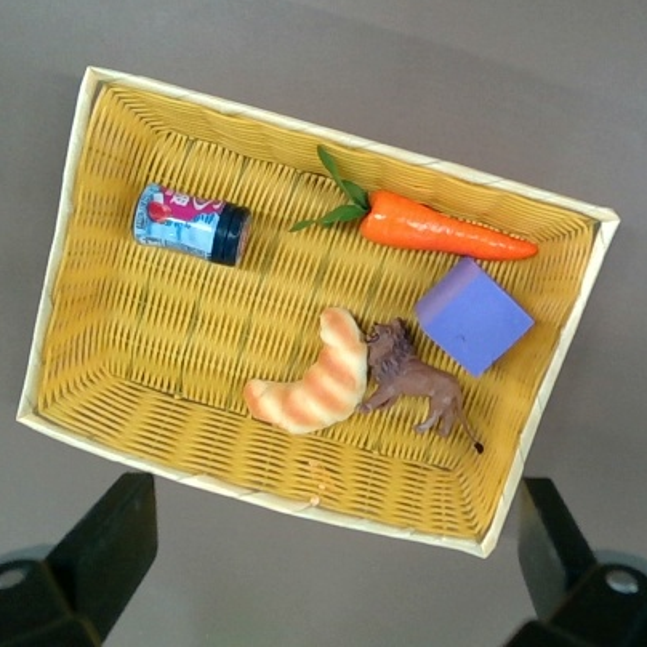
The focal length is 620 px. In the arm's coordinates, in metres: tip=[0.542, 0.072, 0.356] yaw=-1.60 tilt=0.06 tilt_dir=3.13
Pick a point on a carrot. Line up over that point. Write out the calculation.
Carrot: pixel (393, 221)
Going straight down, the gripper lands at: (367, 263)
Offset right in the image ≈ 0.021 m
Offset up in the image ≈ 0.038 m
Image right, in the arm's axes = (cos(yaw), sin(yaw)) = (cos(-1.60), sin(-1.60)) = (-0.029, -1.000)
Image up, in the arm's axes = (-sin(yaw), cos(yaw)) = (1.000, -0.029)
Move = offset right × image right + offset up × image up = 0.021 × (-0.029, -1.000) + 0.038 × (1.000, -0.029) = (0.037, -0.022) m
Goal = tip + move = (0.542, 0.072) + (0.037, -0.022) = (0.579, 0.050) m
Distance to move = √(0.037² + (-0.022)²) = 0.043 m
Lined up before the move (within 0.02 m)? 0.043 ≥ 0.02, so no
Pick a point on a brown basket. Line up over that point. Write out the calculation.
Brown basket: pixel (151, 335)
Going straight down, the gripper lands at: (367, 263)
Offset right in the image ≈ -0.183 m
Offset up in the image ≈ -0.059 m
Image right, in the arm's axes = (cos(yaw), sin(yaw)) = (cos(-1.60), sin(-1.60)) = (-0.029, -1.000)
Image up, in the arm's axes = (-sin(yaw), cos(yaw)) = (1.000, -0.029)
Move = offset right × image right + offset up × image up = -0.183 × (-0.029, -1.000) + (-0.059) × (1.000, -0.029) = (-0.054, 0.185) m
Goal = tip + move = (0.542, 0.072) + (-0.054, 0.185) = (0.488, 0.257) m
Distance to move = √((-0.054)² + 0.185²) = 0.193 m
Lined up before the move (within 0.02 m)? 0.193 ≥ 0.02, so no
